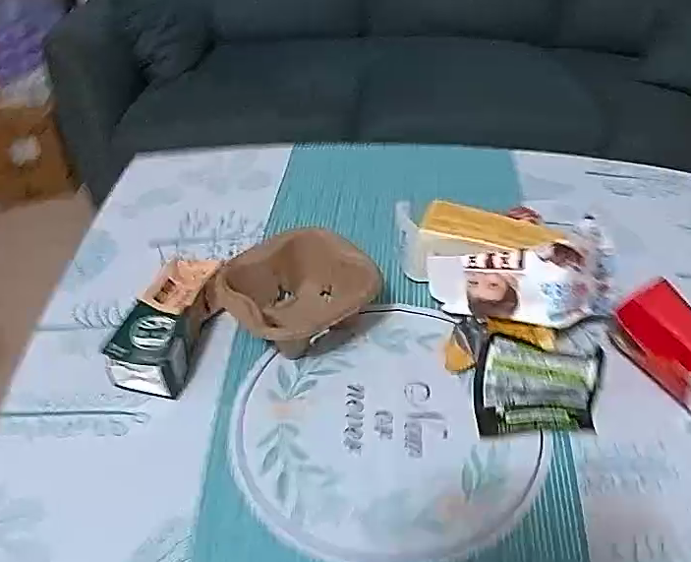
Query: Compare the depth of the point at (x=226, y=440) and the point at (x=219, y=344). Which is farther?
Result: point at (x=219, y=344)
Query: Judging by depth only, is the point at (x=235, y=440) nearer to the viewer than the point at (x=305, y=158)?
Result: yes
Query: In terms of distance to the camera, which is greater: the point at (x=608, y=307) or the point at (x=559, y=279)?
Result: point at (x=608, y=307)
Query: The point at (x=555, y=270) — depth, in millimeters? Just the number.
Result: 379
